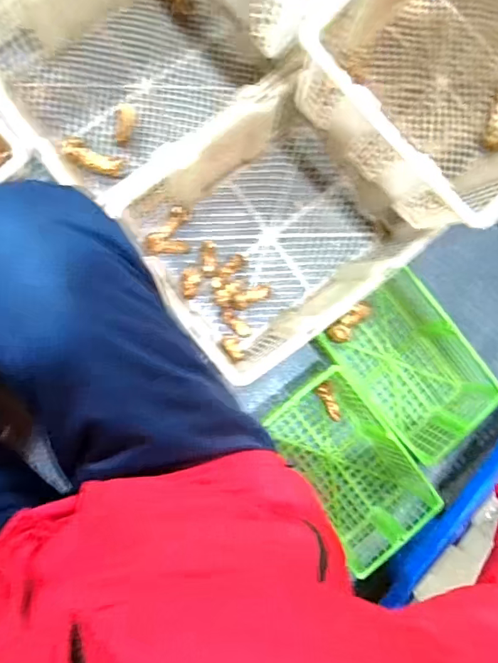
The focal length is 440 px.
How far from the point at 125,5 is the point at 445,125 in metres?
0.653

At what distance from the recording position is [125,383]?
0.352m

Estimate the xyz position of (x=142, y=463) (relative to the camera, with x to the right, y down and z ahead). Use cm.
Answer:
(-9.4, 11.7, 39.2)

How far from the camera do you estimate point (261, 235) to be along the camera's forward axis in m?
0.848

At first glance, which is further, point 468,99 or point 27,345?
point 468,99

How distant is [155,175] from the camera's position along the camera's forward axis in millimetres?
689

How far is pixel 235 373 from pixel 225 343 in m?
0.132

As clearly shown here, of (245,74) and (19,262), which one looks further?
(245,74)

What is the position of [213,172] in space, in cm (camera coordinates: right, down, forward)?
(-6.2, -27.7, 77.3)

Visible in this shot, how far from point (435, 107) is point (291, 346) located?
596mm

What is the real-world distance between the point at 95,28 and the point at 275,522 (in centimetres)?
88.4

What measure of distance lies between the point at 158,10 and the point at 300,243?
498 mm

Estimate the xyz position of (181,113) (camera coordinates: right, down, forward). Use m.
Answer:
(-0.126, -0.408, 0.833)

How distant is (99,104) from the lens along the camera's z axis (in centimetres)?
81.0

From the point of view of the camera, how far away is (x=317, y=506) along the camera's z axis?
0.452 meters

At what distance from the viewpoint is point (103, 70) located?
813mm

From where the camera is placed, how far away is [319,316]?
0.740 meters

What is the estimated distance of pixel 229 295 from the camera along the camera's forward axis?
2.689 feet

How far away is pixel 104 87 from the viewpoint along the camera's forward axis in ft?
2.670

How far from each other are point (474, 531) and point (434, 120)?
79.5 cm

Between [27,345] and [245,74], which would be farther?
[245,74]
